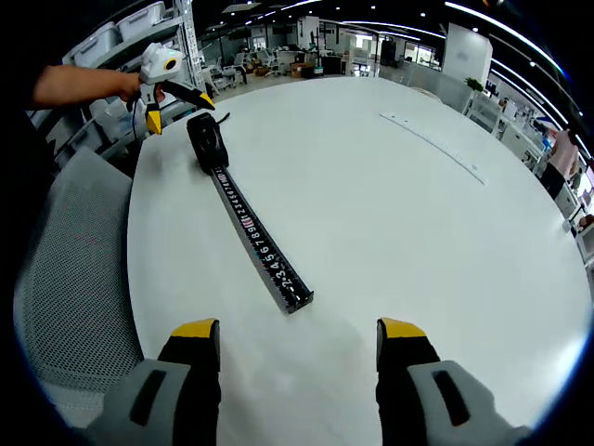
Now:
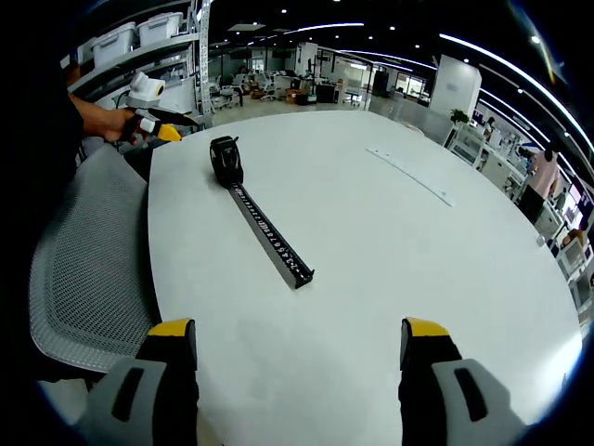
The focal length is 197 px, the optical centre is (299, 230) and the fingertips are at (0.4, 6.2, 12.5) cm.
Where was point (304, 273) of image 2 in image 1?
[301, 294]
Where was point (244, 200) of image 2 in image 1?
[227, 188]
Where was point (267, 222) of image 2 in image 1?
[253, 217]
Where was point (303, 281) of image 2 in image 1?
[299, 304]
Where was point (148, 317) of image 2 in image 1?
[131, 344]
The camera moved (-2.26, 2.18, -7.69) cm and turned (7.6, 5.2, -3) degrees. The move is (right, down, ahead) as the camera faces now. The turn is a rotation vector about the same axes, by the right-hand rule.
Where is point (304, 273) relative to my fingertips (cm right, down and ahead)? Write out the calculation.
Match in image 1: (301, 294)
Lens distortion: small
Without the rotation = (301, 294) rotated by (-7.6, -5.2, 3) degrees = (278, 324)
Shift in y = 324 - 273 = 51 px
Pixels from centre = 324 - 230 = 94 px
Depth = (focal length × move down - pixels from centre × move ahead) / shift = (197 × 2.18 - 94 × (-7.69)) / 51 = (429.46 - (-722.86)) / 51 = 1152.32 / 51 = 22.6 cm
Right of the camera ≈ 0.6 cm
Down from the camera ≈ 5.1 cm
From the fingertips = (right, down, depth) - fingertips = (0.6, 5.1, 22.6) - (0.4, 6.2, 12.5) = (0.2, -1.1, 10.1) cm
Is that point where the fingertips would close? no
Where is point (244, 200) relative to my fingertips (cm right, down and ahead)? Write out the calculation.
Match in image 1: (227, 188)
Lens distortion: small
Without the rotation = (227, 188) rotated by (-7.6, -5.2, 3) degrees = (209, 209)
Shift in x = 209 - 244 = -35 px
Pixels from centre = 209 - 299 = -90 px
Depth = (focal length × move right - pixels from centre × move ahead) / shift = (197 × (-2.26) - (-90) × (-7.69)) / (-35) = (-445.22 - 692.1) / (-35) = -1137.32 / (-35) = 32.5 cm
Right of the camera ≈ -9.5 cm
Down from the camera ≈ -5.1 cm
From the fingertips = (right, down, depth) - fingertips = (-9.5, -5.1, 32.5) - (0.4, 6.2, 12.5) = (-9.9, -11.3, 20.0) cm
Is that point where the fingertips would close? no
